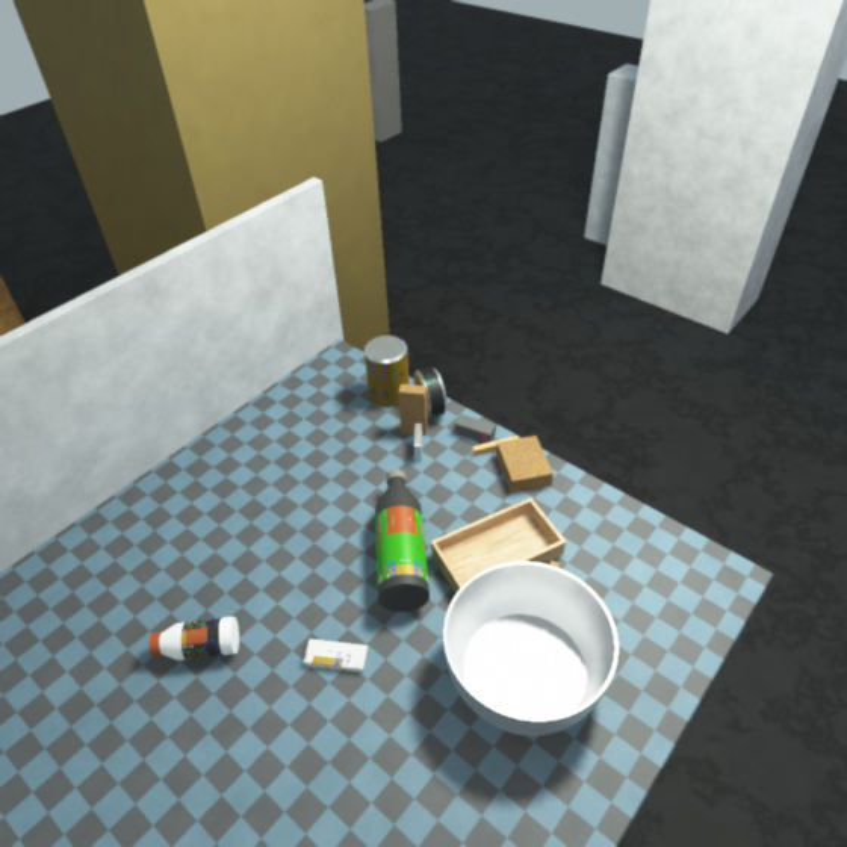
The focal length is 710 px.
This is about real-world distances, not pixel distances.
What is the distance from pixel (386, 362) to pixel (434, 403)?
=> Approximately 0.106 m.
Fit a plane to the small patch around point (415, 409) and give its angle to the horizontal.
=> Approximately 90 deg.
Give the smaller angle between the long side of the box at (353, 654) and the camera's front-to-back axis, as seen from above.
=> Approximately 81 deg.
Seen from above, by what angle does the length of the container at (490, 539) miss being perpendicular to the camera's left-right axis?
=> Approximately 65 deg.
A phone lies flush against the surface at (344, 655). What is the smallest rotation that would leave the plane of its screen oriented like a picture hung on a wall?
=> Approximately 90 deg.
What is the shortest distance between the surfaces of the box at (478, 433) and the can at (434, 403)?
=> Approximately 0.025 m.
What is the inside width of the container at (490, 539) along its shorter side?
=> Approximately 0.082 m.
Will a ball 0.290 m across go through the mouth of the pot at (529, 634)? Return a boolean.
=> False
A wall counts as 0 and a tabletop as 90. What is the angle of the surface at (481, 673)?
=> Approximately 90 deg.
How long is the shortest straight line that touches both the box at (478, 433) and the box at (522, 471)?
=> Approximately 0.025 m.
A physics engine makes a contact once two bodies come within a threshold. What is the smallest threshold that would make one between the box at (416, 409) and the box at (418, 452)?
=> Approximately 0.009 m.
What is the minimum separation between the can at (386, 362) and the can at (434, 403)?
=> Approximately 0.010 m.
